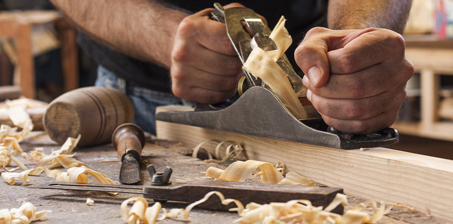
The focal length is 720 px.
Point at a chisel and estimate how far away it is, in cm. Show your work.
Position in the image: (129, 151)
Endpoints: (127, 123), (130, 183)
Span in pixels = √((130 - 127)² + (183 - 123)²) = 60 px
Physical span ≈ 8.4 cm
Distance = focal length · physical span / span in pixels = 720 · 8.4 / 60 = 100.8 cm
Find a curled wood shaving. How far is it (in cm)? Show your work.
Position in the image: (256, 166)
Endpoints: (207, 169), (314, 184)
Span in pixels = √((314 - 207)² + (184 - 169)²) = 108 px
Physical span ≈ 13.1 cm
Distance = focal length · physical span / span in pixels = 720 · 13.1 / 108 = 87.3 cm
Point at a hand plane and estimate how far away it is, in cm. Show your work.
Position in the image: (263, 101)
Endpoints: (211, 16), (388, 144)
Span in pixels = √((388 - 211)² + (144 - 16)²) = 218 px
Physical span ≈ 30.0 cm
Distance = focal length · physical span / span in pixels = 720 · 30.0 / 218 = 99.1 cm
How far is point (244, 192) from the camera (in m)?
0.782
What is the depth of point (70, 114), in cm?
113.5
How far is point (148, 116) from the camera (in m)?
1.456
